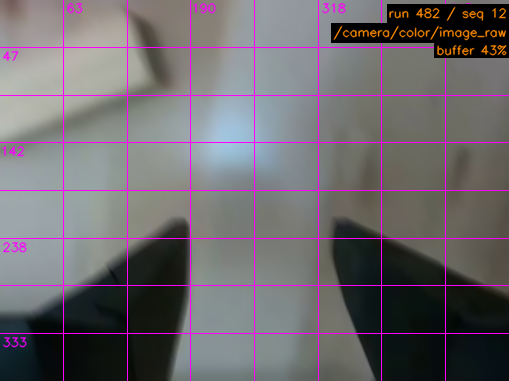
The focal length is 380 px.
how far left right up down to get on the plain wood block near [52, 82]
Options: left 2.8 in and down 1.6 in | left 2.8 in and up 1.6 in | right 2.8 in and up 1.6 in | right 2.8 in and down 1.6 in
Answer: left 2.8 in and up 1.6 in
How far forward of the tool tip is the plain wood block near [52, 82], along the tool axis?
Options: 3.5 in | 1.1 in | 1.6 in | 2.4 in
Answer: 1.6 in
